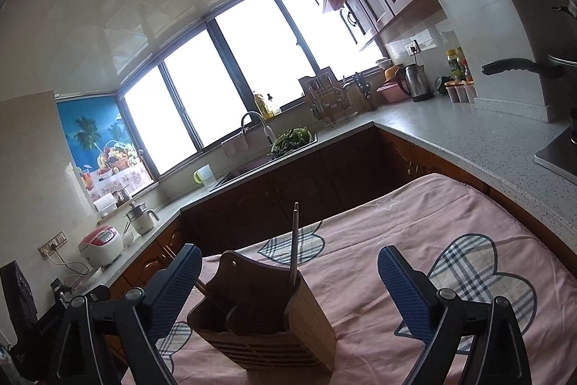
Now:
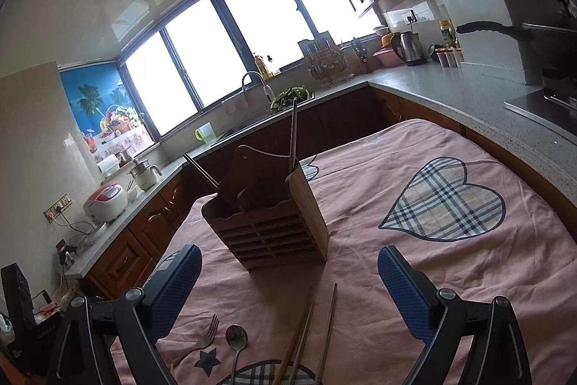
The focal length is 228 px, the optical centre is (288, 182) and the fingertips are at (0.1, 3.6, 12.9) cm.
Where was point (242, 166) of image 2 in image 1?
[232, 273]
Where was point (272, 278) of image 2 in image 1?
[271, 383]
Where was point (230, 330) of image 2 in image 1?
out of view
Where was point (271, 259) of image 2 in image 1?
[270, 367]
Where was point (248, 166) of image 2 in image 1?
[239, 274]
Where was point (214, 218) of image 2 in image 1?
[203, 329]
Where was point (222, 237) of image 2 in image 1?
[213, 344]
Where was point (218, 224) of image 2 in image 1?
[208, 335]
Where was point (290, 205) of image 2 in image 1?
[289, 337]
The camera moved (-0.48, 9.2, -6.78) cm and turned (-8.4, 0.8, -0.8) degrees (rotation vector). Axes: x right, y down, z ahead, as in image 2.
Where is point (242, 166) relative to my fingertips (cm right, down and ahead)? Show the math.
In image 1: (232, 273)
Lens distortion: too large to triangulate
Depth by eye ≈ 32.6 cm
Right of the camera = (x - centre x) × depth / focal length = (242 - 288) × 32.6 / 228 = -6.6 cm
Down from the camera = (y - centre y) × depth / focal length = (166 - 182) × 32.6 / 228 = -2.3 cm
Offset = (right, down, depth) - fingertips = (-6.6, -2.3, 32.6) - (0.1, 3.6, 12.9) = (-6.7, -5.9, 19.7) cm
Between the fingers? no
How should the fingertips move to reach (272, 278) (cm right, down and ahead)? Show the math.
In image 1: (271, 383)
Lens distortion: too large to triangulate
Depth by eye ≈ 31.7 cm
Right of the camera ≈ -2.3 cm
Down from the camera ≈ 14.3 cm
Offset = (right, down, depth) - fingertips = (-2.3, 14.3, 31.7) - (0.1, 3.6, 12.9) = (-2.4, 10.7, 18.8) cm
Between the fingers? no
